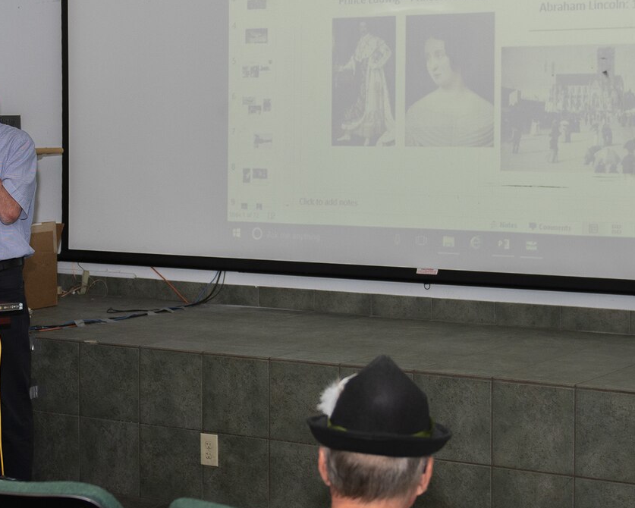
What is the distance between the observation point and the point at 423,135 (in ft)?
19.1

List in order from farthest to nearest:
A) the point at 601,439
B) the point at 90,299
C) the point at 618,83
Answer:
the point at 90,299, the point at 618,83, the point at 601,439

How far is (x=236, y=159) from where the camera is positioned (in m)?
6.25

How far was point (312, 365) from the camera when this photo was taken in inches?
194

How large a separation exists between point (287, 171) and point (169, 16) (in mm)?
915

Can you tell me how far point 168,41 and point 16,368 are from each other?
1.98m

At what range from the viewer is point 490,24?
5668 millimetres

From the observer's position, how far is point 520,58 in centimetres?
562

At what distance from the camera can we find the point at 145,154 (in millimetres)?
6487

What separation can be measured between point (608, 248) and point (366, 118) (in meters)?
1.13

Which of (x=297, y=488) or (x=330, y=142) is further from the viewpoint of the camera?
(x=330, y=142)

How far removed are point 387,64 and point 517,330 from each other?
1207 mm

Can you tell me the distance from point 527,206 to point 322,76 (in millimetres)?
1039

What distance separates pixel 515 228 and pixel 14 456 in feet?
6.99

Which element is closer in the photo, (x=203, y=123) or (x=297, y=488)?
(x=297, y=488)

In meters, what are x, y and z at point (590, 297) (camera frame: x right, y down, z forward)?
(1.05, 0.17, 5.63)

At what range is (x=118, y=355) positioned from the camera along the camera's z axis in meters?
5.37

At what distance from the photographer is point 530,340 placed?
5.43m

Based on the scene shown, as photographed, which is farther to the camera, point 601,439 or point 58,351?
point 58,351

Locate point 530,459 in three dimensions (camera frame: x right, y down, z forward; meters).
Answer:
(0.69, 0.67, 4.67)

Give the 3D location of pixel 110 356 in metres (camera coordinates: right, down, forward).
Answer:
(-0.79, 0.39, 5.38)

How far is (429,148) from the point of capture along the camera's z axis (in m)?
5.82

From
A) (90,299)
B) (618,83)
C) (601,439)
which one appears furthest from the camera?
(90,299)
